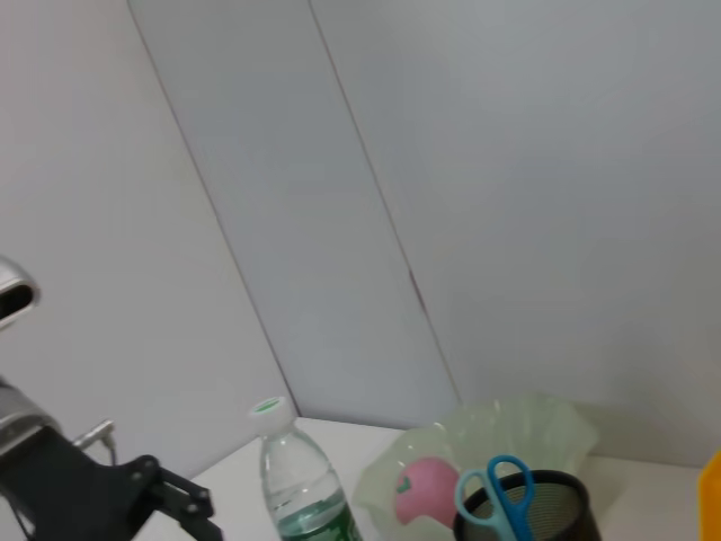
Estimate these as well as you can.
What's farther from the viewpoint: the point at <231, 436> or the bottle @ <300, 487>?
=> The farther one is the point at <231, 436>.
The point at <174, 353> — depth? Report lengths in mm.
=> Somewhere near 975 mm.
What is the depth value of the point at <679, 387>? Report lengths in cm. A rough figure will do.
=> Looks like 54 cm.
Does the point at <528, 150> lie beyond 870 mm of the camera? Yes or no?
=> no
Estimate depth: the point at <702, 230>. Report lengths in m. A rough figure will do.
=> Estimated at 0.48 m.
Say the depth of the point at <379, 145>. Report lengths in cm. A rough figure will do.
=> About 69 cm from the camera.
